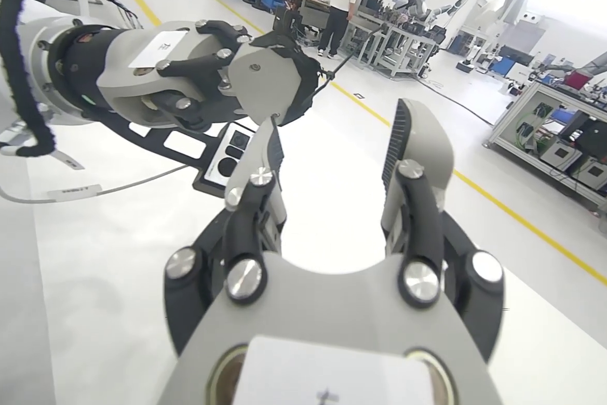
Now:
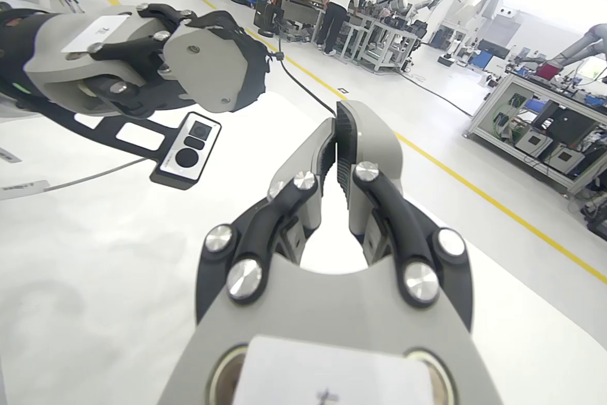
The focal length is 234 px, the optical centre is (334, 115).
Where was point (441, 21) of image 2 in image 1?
[460, 26]
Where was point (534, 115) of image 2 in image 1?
[561, 125]
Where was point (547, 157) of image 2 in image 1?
[575, 171]
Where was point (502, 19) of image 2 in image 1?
[525, 25]
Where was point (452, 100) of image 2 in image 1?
[471, 107]
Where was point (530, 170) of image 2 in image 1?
[557, 184]
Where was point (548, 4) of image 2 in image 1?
[577, 9]
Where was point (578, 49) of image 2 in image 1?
out of view
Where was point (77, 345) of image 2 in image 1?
[119, 347]
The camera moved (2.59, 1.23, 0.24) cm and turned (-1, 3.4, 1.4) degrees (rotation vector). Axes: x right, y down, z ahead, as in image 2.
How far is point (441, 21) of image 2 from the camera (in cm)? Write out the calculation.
In image 1: (460, 26)
Lens distortion: small
Corrected for the turn = (460, 26) rotated by (1, -3.4, -1.4) degrees = (441, 21)
Shift in x = 441 - 441 = 0 px, too small to triangulate
Depth ~ 619.1 cm
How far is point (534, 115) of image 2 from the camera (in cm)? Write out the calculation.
In image 1: (561, 125)
Lens distortion: small
Corrected for the turn = (561, 125) rotated by (1, -3.4, -1.4) degrees = (536, 115)
Shift in x = 536 - 534 = 2 px, too small to triangulate
Depth ~ 304.3 cm
